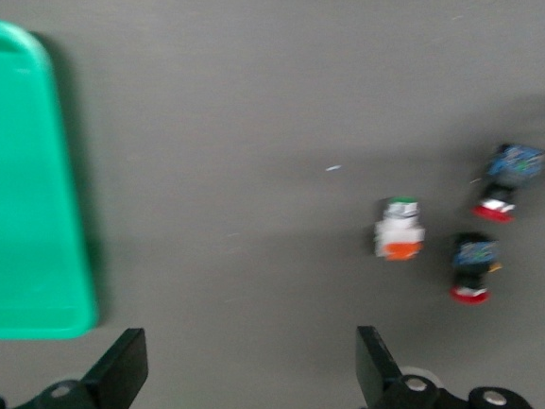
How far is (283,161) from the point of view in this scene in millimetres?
385

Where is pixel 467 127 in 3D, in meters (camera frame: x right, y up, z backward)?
(0.200, 0.079, -0.374)

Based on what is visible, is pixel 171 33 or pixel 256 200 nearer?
pixel 171 33

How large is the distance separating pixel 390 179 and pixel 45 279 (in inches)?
16.18

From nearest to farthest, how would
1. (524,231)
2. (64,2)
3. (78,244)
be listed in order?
(64,2) < (78,244) < (524,231)

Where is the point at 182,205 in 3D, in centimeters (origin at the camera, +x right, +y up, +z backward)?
(-9.8, -0.1, -40.0)

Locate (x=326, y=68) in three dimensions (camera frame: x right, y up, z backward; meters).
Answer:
(0.052, 0.131, -0.355)

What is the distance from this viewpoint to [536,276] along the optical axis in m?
0.432

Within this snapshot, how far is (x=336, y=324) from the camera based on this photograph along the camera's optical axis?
0.454 metres

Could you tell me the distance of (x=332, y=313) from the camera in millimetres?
448

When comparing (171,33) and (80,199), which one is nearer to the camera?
(171,33)

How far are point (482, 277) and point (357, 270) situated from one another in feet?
0.451

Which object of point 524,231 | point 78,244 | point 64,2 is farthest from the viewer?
point 524,231

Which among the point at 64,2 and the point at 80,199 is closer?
the point at 64,2

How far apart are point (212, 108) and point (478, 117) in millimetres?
269

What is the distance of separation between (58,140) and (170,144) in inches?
4.04

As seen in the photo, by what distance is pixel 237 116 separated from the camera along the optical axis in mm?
369

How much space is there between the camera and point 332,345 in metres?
0.464

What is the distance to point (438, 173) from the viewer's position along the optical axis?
390 millimetres

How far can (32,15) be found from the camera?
338mm

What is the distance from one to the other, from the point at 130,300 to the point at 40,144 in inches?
7.91

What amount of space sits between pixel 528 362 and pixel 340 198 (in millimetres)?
353

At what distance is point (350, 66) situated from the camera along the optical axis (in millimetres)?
354
